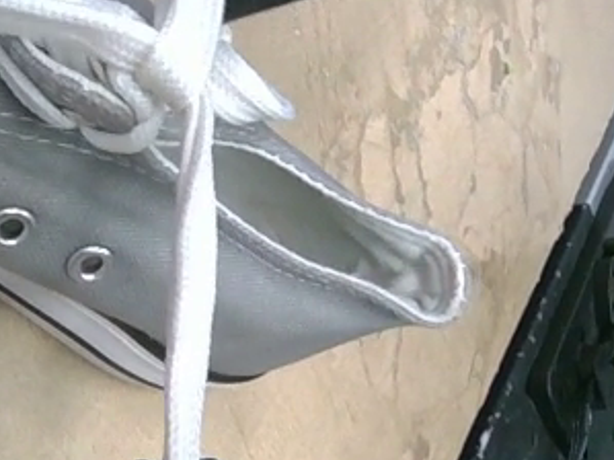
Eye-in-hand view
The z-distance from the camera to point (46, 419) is 198 millimeters.
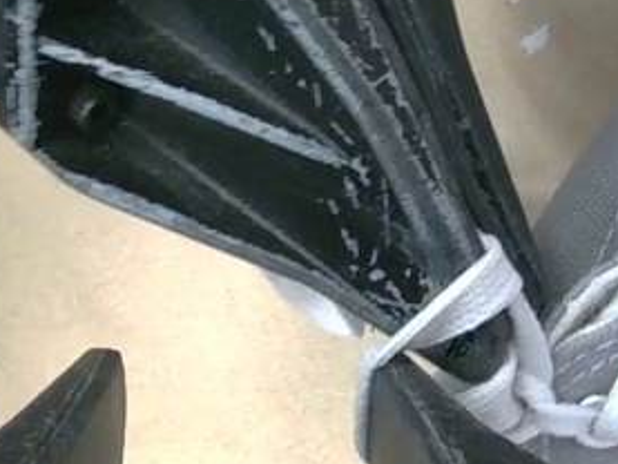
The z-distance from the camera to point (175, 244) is 288 millimeters.
